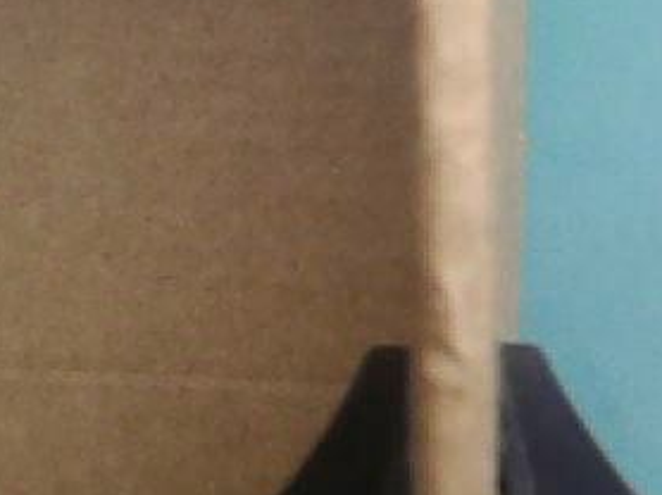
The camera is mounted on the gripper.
what is distance of pixel (x=660, y=210) to the camera
[A] 395 mm
[B] 781 mm
A
what is distance of pixel (x=577, y=236) to the camera
[A] 795 mm
[B] 398 mm
[C] 563 mm
[D] 282 mm
B
what is distance of pixel (x=651, y=351) to the camera
[A] 119 mm
[B] 694 mm
[C] 214 mm
[D] 385 mm
D
what is distance of pixel (x=651, y=243) to the camera
[A] 1823 mm
[B] 1093 mm
[C] 655 mm
[D] 393 mm
D
